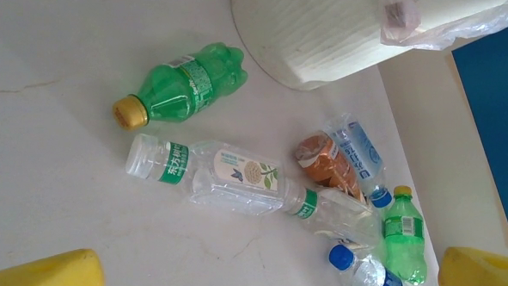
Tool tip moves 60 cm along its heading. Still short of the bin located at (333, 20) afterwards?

Nope.

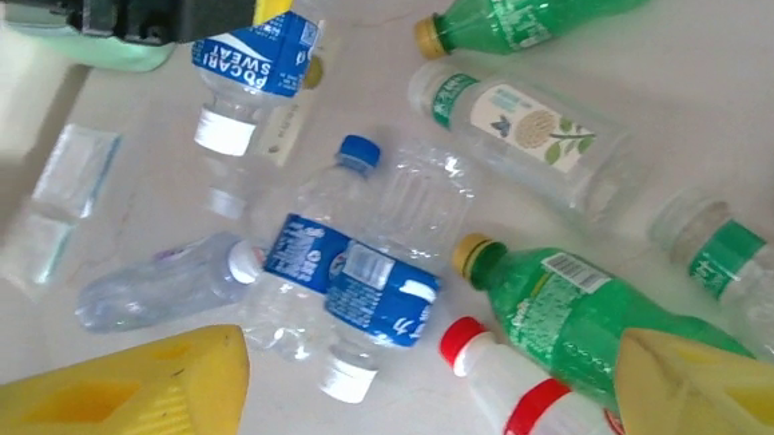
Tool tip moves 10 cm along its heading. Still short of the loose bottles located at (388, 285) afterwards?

Yep.

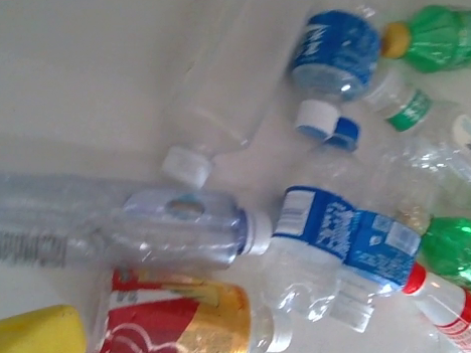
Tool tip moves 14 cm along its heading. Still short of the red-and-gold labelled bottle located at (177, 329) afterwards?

Nope.

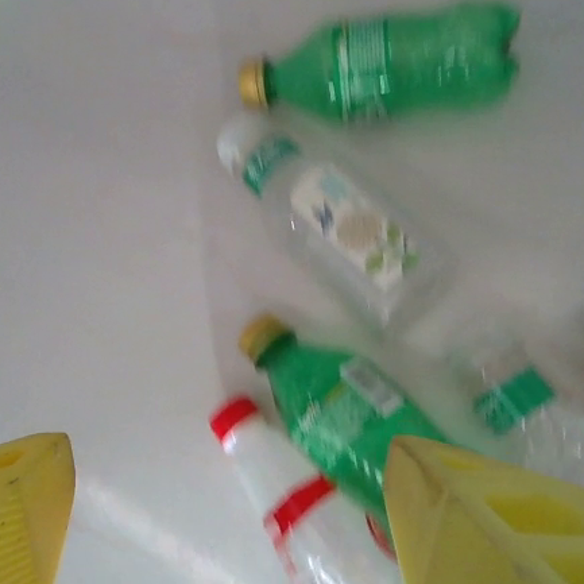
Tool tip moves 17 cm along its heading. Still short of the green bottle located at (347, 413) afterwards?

Nope.

